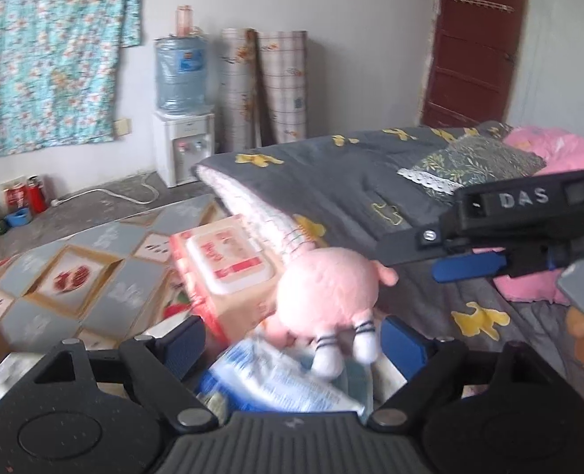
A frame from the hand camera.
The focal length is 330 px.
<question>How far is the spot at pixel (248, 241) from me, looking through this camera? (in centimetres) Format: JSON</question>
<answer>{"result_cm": 42.2}</answer>
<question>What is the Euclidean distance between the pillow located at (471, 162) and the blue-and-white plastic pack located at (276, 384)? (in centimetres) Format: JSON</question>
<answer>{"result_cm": 56.1}</answer>
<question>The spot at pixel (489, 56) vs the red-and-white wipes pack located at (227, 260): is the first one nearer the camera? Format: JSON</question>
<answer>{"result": false}</answer>
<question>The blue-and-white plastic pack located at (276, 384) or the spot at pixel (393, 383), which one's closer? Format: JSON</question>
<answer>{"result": "blue-and-white plastic pack located at (276, 384)"}</answer>
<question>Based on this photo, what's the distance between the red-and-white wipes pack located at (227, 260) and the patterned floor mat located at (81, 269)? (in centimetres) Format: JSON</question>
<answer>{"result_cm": 24.8}</answer>
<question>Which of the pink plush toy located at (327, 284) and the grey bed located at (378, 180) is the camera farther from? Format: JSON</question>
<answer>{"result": "grey bed"}</answer>
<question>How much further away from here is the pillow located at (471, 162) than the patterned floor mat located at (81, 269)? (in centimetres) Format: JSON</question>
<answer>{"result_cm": 14.5}</answer>
